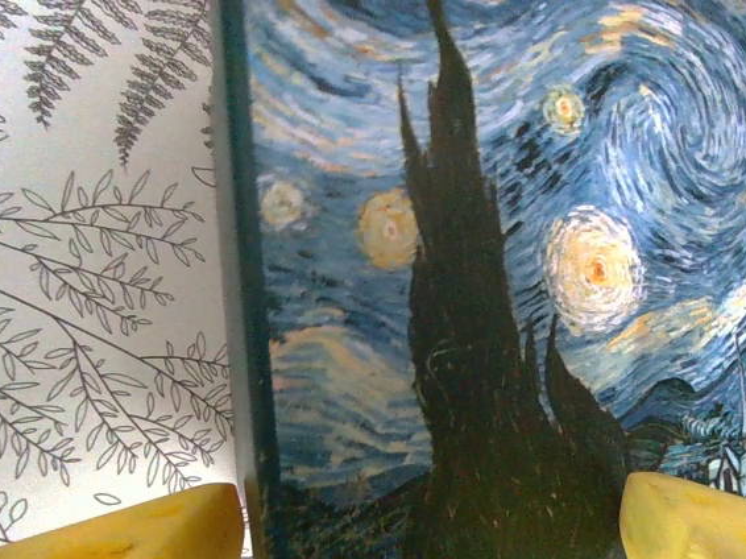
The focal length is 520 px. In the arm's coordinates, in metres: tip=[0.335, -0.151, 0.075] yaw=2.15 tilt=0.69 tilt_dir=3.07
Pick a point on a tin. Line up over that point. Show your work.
Tin: at (522, 264)
Where the gripper would land: (430, 505)
Gap right in the image: about 0.010 m
Gap up in the image: about 0.043 m
Image right, in the arm's axes = (cos(yaw), sin(yaw)) = (cos(2.15), sin(2.15)) = (-0.547, 0.837)
Image up, in the arm's axes = (-sin(yaw), cos(yaw)) = (-0.837, -0.547)
Move = gap right * image right + gap up * image up = 0.010 * (-0.547, 0.837) + 0.043 * (-0.837, -0.547) = (-0.041, -0.015) m
Target = tip + move = (0.335, -0.151) + (-0.041, -0.015) = (0.294, -0.166) m
Length of the move = sqrt((-0.041)^2 + (-0.015)^2) = 0.044 m
Lined up to begin with (within 0.02 m)? 0.044 >= 0.02, so no
